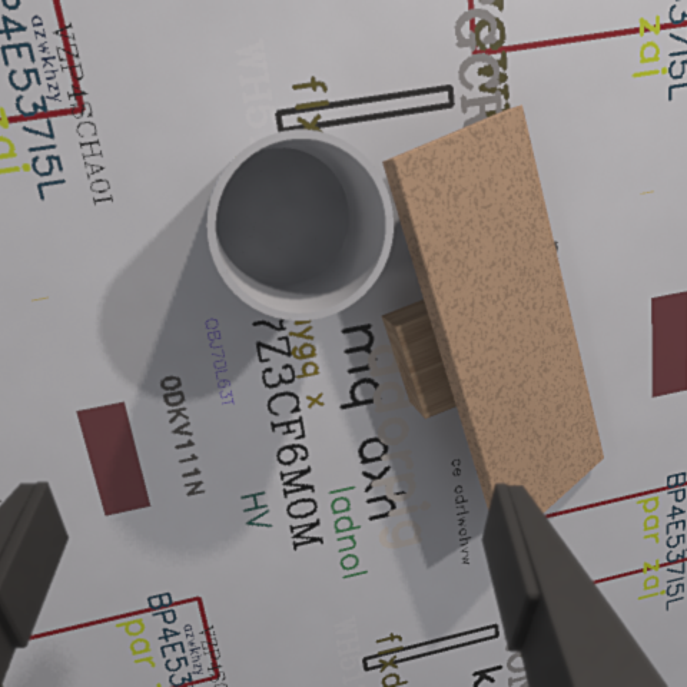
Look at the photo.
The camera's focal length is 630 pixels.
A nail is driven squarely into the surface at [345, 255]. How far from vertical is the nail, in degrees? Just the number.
89
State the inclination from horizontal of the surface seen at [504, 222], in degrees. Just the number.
25
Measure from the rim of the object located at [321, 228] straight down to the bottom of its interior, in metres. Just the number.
0.057
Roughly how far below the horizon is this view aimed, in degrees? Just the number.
71
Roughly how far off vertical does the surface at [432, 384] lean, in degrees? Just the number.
90
